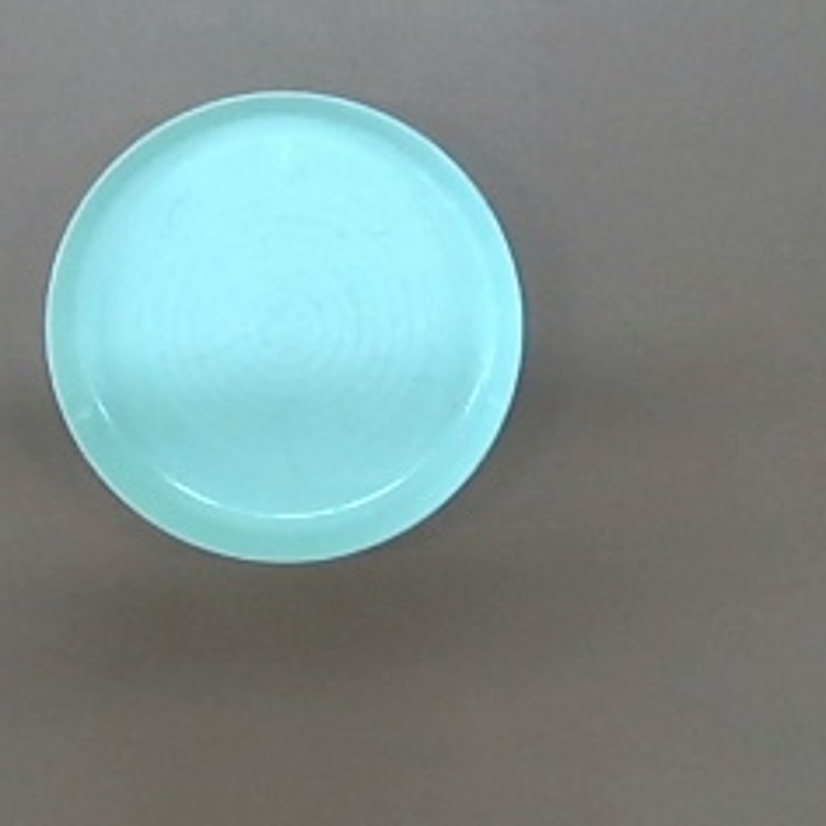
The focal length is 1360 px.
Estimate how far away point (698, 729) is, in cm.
57.5
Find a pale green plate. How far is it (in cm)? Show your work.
Location: (288, 309)
Opposite edges: (119, 493), (450, 161)
Size in the image = sqrt((450 - 119)^2 + (493 - 161)^2) = 469 px
Real size: about 18.4 cm
Depth = focal length * real size / size in the image = 1360 * 18.4 / 469 = 53.4 cm
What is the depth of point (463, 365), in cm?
54.0
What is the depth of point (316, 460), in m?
0.552
